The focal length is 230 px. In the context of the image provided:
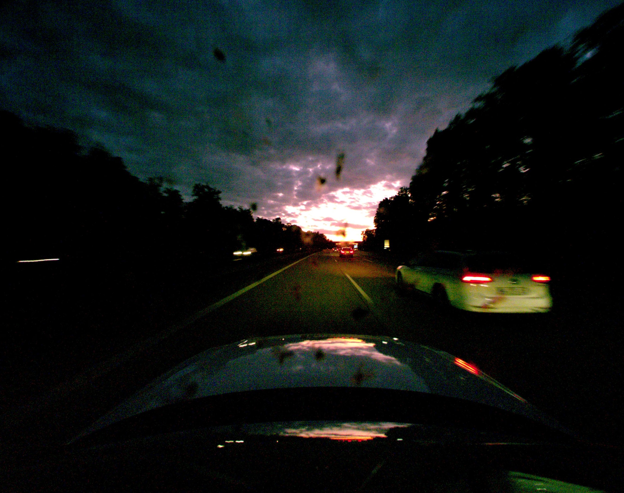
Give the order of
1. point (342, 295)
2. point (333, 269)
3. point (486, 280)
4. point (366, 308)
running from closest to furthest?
point (486, 280), point (366, 308), point (342, 295), point (333, 269)

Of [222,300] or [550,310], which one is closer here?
[550,310]

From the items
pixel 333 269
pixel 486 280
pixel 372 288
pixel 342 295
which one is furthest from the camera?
pixel 333 269

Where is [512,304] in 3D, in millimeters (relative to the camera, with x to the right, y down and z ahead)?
(2875, 857, 3427)

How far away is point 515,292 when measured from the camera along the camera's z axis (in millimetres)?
3384

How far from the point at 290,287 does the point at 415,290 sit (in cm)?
427

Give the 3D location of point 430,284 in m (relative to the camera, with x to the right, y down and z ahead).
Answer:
(2.82, 0.96, 5.76)

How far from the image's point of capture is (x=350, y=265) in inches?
742

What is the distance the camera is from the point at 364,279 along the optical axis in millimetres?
10632

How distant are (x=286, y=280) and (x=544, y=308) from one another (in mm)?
8485

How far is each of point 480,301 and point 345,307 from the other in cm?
278

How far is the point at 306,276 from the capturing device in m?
12.1

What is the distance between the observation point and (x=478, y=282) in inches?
160

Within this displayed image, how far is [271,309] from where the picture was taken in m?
5.61

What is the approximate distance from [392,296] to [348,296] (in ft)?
4.26

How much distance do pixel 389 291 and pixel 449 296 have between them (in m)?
2.93

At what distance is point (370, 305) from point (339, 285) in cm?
304

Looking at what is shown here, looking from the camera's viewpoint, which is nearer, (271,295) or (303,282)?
(271,295)

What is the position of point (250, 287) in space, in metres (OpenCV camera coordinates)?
(-2.51, 1.57, 8.84)

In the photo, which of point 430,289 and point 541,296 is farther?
point 430,289

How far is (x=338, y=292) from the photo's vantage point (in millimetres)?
7828

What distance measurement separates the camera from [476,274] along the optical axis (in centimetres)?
422

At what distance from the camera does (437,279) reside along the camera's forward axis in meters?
5.42
